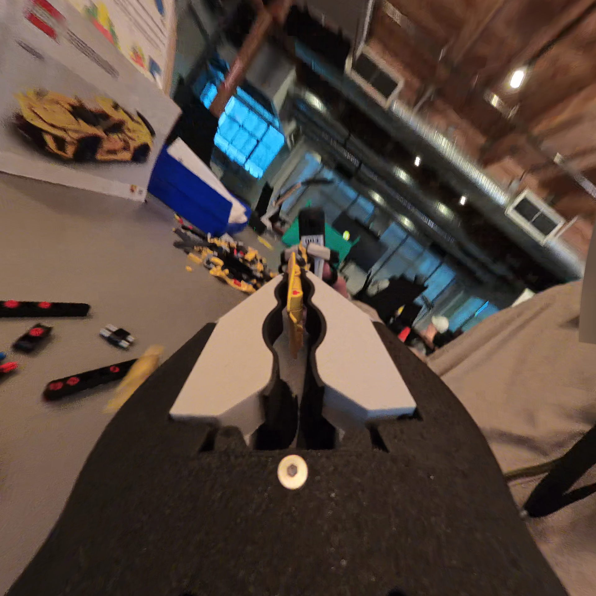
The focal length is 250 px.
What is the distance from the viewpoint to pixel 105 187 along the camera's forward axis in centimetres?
41.7

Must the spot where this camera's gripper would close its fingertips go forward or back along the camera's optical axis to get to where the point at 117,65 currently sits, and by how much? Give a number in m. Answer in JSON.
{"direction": "forward", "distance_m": 0.177}

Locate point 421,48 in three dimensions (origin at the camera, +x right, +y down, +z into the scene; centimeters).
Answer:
(149.9, -303.8, 304.6)

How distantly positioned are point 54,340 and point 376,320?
1.707 ft

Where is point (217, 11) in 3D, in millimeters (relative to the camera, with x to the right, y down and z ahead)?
(-1340, -4768, 4159)

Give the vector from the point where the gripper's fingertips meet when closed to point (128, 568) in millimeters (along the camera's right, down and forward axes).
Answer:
(-26, 56, -114)

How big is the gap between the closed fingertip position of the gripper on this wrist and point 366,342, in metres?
0.08

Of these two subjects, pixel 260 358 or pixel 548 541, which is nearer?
pixel 260 358

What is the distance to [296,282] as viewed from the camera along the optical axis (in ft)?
0.42

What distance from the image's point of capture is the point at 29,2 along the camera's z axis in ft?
0.76

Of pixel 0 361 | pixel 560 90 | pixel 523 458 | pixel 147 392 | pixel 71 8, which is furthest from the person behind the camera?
pixel 560 90

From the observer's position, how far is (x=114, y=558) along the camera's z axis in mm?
39

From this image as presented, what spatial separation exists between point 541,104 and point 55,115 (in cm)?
418.1

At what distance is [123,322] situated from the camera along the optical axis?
22.3 centimetres

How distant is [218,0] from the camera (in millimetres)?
4079

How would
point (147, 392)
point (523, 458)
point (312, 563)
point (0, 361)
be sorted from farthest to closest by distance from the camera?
point (523, 458) > point (0, 361) > point (147, 392) > point (312, 563)

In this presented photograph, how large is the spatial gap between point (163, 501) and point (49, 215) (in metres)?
0.36

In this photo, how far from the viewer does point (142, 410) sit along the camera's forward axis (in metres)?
0.07

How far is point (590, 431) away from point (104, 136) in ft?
2.13

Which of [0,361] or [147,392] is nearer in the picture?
[147,392]

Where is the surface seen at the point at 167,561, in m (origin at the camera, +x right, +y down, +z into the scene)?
(-0.020, 0.041, 0.039)

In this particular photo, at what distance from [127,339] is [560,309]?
1.543ft

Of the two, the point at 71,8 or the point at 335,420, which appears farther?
the point at 71,8

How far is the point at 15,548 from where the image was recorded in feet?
0.32

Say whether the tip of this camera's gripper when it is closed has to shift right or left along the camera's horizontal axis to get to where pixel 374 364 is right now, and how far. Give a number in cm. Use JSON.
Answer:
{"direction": "right", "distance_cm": 2.4}

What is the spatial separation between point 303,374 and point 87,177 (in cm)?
43.9

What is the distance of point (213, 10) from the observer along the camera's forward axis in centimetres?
411.7
